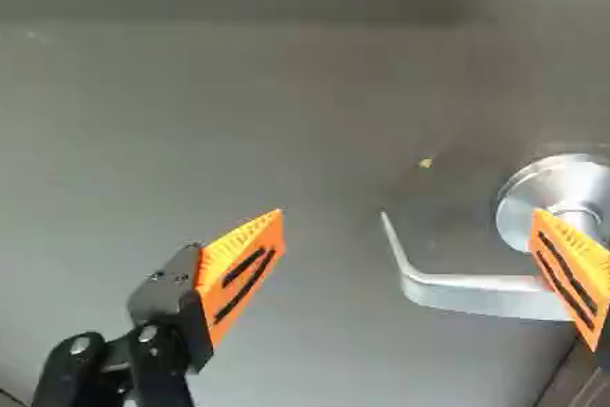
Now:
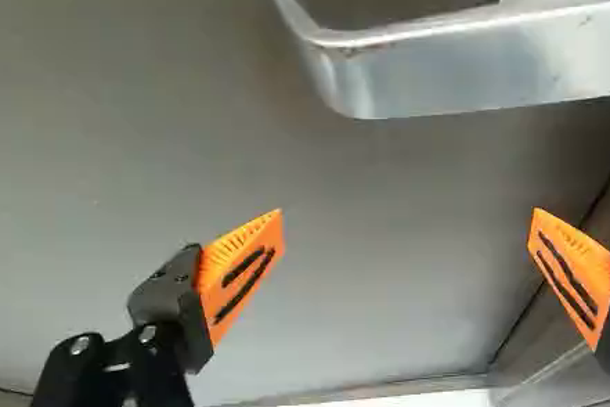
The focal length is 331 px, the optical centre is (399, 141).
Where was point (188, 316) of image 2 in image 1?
on the gripper
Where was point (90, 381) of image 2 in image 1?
on the gripper
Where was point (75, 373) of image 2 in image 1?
on the gripper
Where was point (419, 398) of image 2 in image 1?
out of view
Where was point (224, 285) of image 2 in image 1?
on the gripper
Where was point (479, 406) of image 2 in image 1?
out of view
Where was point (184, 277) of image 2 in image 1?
on the gripper
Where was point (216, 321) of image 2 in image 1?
on the gripper
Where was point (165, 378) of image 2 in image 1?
on the gripper
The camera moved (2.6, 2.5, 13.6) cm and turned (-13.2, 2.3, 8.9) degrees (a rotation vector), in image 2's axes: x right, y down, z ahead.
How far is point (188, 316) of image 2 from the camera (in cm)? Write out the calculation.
In image 1: it moves with the camera, so can't triangulate
Depth by eye ≈ 11.2 cm
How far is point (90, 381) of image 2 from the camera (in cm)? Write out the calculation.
In image 1: it moves with the camera, so can't triangulate
Depth by eye ≈ 9.3 cm
